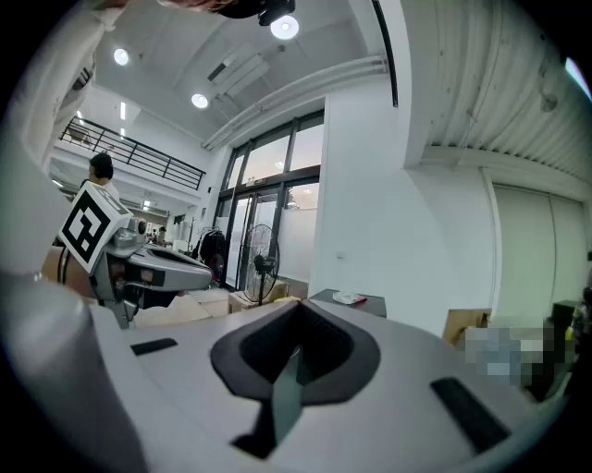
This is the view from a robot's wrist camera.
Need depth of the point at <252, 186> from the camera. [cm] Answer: Looks like 309.5 centimetres.
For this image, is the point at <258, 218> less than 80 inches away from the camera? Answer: No.
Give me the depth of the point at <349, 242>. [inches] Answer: Around 65.0 inches.
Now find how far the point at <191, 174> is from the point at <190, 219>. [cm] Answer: The distance is about 164.1 centimetres.
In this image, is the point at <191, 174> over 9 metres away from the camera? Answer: No.
